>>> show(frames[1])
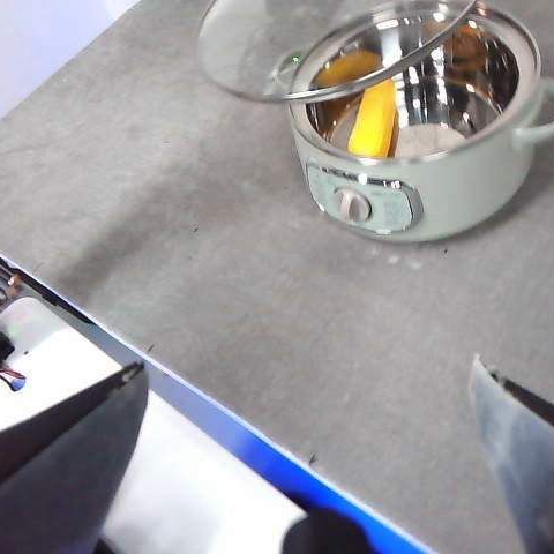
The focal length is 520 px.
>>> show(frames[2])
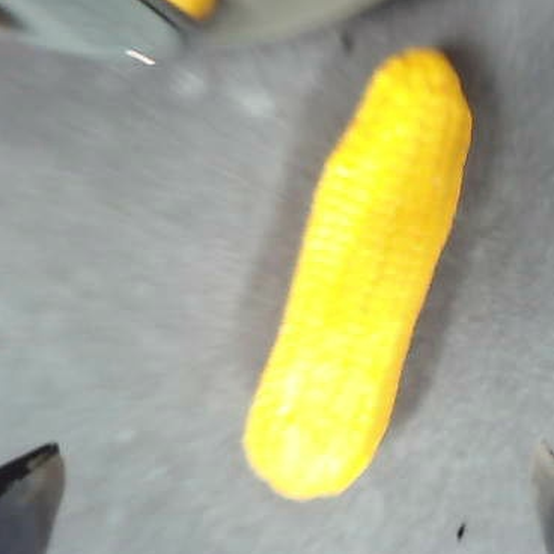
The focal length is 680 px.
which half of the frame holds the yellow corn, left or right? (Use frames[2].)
right
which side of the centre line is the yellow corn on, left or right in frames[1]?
right
